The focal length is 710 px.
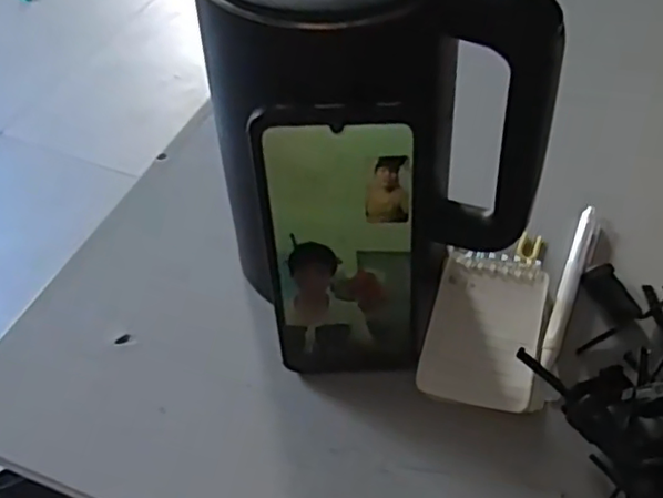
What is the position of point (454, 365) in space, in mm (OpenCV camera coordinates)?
(73, 70, 416)

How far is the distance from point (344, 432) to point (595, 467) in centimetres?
14.1

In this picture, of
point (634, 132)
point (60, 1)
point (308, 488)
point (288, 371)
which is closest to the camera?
point (308, 488)

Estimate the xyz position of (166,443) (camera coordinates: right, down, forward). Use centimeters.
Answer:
(-9.4, 11.3, 41.4)

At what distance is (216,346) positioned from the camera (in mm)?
448

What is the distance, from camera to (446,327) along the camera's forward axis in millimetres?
434

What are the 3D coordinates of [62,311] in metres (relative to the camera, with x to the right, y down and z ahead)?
(-0.170, 0.041, 0.469)

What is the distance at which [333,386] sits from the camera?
16.50 inches

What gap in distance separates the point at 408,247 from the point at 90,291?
22.7 centimetres

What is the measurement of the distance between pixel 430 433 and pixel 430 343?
56 millimetres

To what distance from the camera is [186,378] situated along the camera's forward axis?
438 mm

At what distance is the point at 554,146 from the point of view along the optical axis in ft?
2.935

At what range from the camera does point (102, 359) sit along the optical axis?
449 mm

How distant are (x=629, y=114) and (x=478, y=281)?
500 mm

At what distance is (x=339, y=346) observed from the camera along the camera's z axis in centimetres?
41.4

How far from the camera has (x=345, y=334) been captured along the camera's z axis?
1.343 feet

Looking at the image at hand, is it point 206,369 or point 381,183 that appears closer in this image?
point 381,183

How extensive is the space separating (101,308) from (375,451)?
0.204 metres

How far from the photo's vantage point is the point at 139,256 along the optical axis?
49.4 cm

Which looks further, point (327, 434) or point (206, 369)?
point (206, 369)

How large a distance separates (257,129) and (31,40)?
5.711 ft

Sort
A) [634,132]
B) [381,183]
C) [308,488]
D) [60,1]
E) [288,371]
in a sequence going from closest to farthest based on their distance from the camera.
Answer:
[381,183], [308,488], [288,371], [634,132], [60,1]

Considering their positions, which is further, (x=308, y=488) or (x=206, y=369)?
(x=206, y=369)
